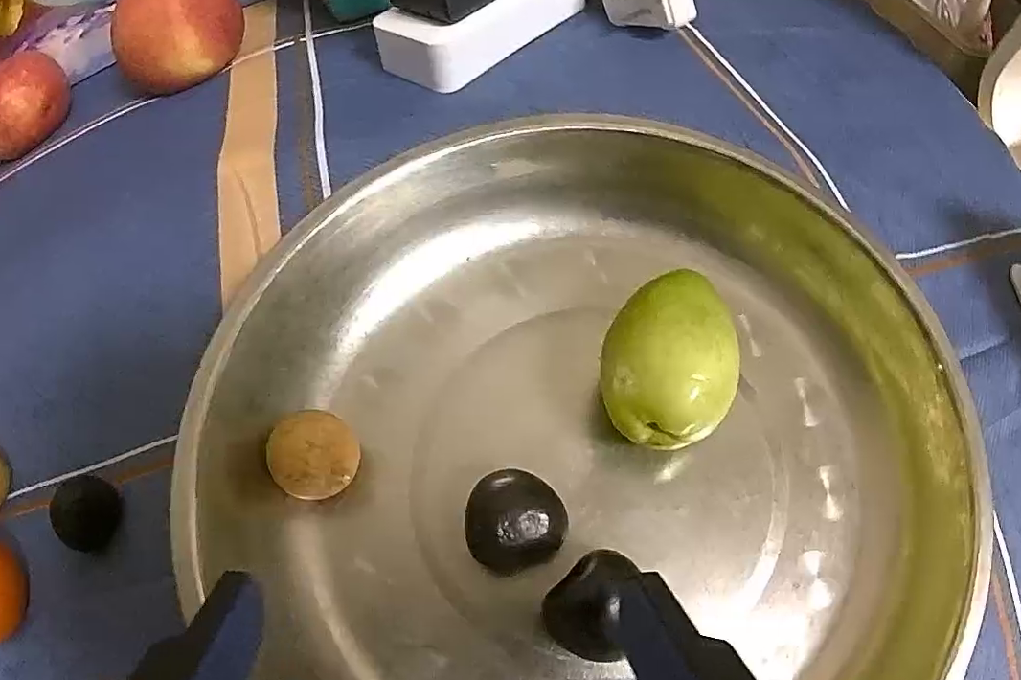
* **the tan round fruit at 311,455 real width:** 1.1 inches
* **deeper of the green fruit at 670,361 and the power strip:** The power strip
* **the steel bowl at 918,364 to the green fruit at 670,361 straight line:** 3.6 inches
